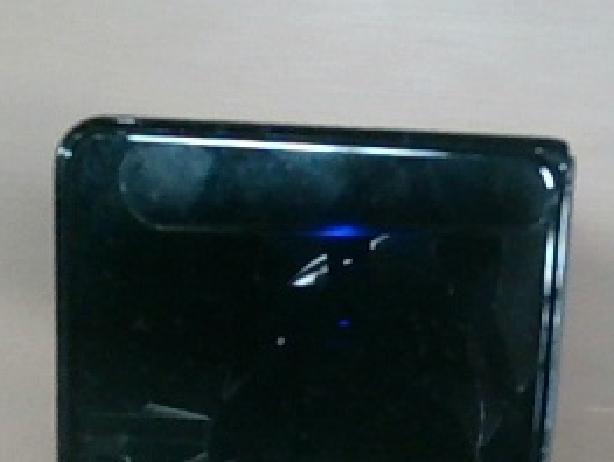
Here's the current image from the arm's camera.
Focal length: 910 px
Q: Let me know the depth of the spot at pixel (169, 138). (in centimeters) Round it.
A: That's 12 centimeters.
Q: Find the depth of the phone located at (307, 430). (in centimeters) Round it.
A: 13 centimeters from the camera.
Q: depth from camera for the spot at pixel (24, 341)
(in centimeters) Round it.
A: The depth is 22 centimeters.
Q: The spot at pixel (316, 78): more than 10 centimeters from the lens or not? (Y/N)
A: Y
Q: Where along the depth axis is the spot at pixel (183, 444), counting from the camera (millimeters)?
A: It's about 128 millimeters away.
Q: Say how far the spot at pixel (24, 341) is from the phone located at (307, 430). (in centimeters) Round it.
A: 11 centimeters or so.
